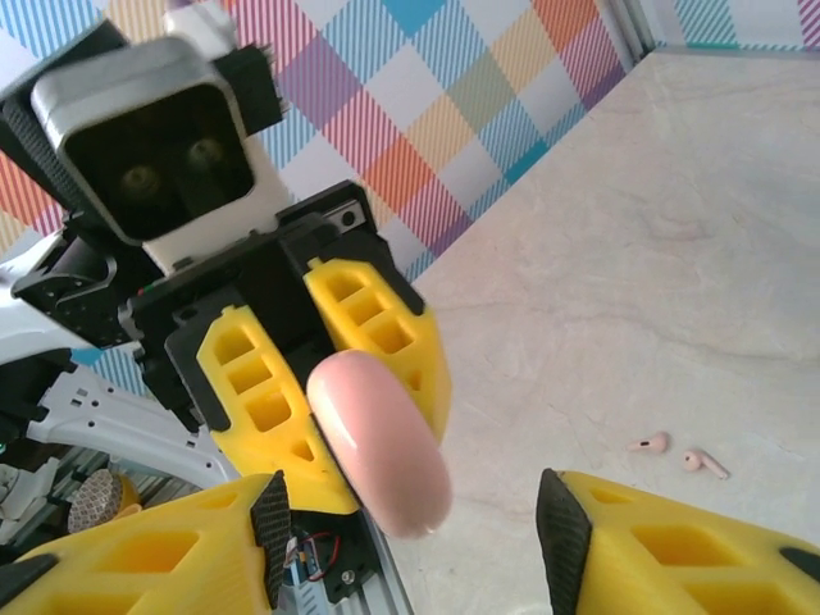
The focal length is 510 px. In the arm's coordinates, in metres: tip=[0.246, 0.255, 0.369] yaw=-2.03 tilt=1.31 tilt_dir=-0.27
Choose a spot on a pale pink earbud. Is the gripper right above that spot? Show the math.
Pale pink earbud: pixel (696, 460)
Spot straight below the gripper: below the image
Error right in the image ≈ 0.030 m
Error up in the image ≈ 0.154 m
Image right, in the arm's axes = (cos(yaw), sin(yaw)) = (cos(-2.03), sin(-2.03)) = (-0.443, -0.896)
Image up, in the arm's axes = (-sin(yaw), cos(yaw)) = (0.896, -0.443)
Move = error right × image right + error up × image up = 0.030 × (-0.443, -0.896) + 0.154 × (0.896, -0.443) = (0.125, -0.095) m
Target = tip + move = (0.246, 0.255) + (0.125, -0.095) = (0.371, 0.160) m
Length of the move = √(0.125² + (-0.095)²) = 0.157 m
Lined up (within 0.02 m)? 0.157 ≥ 0.02, so no
